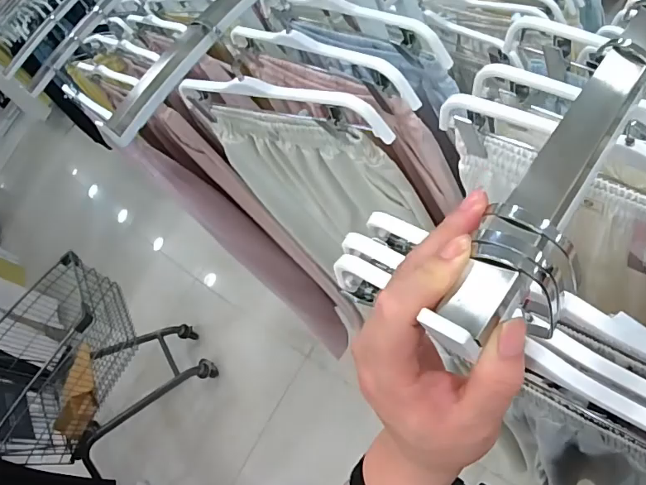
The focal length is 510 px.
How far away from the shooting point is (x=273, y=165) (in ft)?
2.360

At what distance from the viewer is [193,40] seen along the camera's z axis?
1.590ft

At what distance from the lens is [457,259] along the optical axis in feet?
0.722

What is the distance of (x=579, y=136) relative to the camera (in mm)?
230

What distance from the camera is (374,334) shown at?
0.225m

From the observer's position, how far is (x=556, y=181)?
226 mm

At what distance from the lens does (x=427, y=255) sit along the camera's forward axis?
0.769 feet

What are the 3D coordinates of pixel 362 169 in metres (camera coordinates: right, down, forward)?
(0.043, -0.083, 0.580)

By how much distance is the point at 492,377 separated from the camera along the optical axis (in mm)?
216

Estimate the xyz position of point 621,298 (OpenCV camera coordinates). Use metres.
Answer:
(0.317, 0.055, 0.474)

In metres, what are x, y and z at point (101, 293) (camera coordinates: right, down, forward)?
(-0.825, 0.149, 1.735)

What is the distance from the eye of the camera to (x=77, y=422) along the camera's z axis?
5.341 ft
